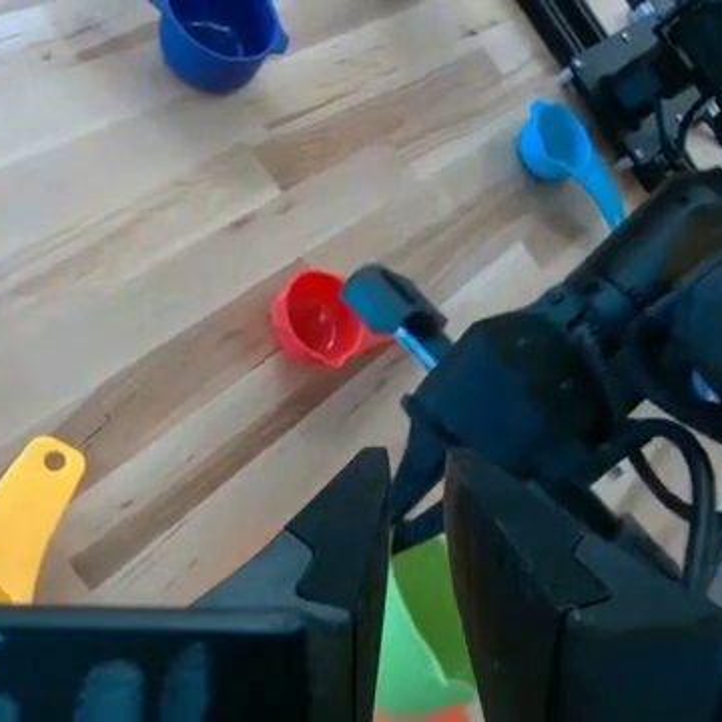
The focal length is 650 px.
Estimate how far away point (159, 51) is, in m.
0.44
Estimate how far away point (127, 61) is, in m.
0.43
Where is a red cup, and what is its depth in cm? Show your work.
Pixel: (317, 317)
Endpoints: (287, 281), (346, 362)
Apparent size = sqrt((346 - 287)**2 + (362 - 281)**2) = 100 px
Actual size ~ 6.3 cm
Depth = focal length * actual size / apparent size = 650 * 6.3 / 100 = 41.0 cm
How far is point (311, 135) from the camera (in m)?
0.49
